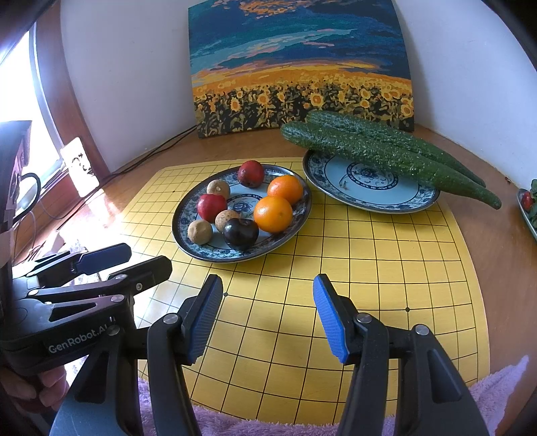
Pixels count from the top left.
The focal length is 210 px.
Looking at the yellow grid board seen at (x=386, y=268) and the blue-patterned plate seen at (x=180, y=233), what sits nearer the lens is the yellow grid board.
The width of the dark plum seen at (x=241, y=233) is 29 mm.
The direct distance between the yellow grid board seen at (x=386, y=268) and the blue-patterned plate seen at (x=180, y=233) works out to 193 mm.
